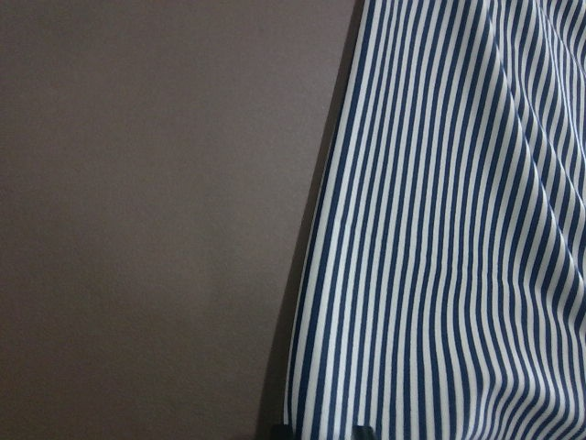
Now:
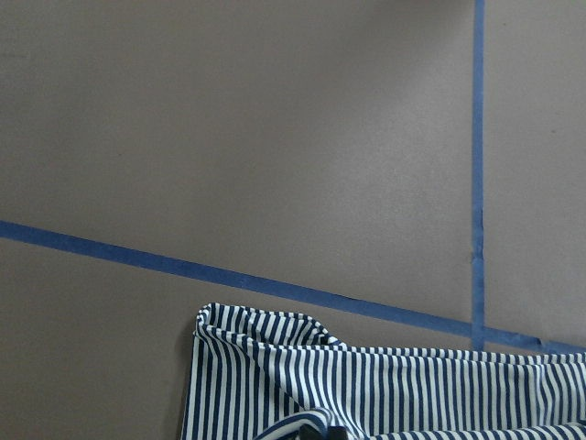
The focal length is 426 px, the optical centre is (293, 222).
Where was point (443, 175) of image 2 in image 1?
out of view
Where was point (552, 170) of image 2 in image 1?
out of view
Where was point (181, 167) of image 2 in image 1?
out of view
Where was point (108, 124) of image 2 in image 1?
out of view
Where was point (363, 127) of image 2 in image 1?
out of view
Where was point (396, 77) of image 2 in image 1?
out of view
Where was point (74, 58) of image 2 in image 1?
out of view
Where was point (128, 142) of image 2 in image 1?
out of view
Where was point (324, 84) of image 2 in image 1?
out of view
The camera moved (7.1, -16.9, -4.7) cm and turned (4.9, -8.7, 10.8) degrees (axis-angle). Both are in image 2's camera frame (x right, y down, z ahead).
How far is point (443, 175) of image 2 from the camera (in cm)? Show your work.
Match in image 1: out of view, so can't triangulate
Depth by eye ≈ 33.6 cm
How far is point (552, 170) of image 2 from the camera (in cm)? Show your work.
Match in image 1: out of view, so can't triangulate
Depth by eye ≈ 36.1 cm
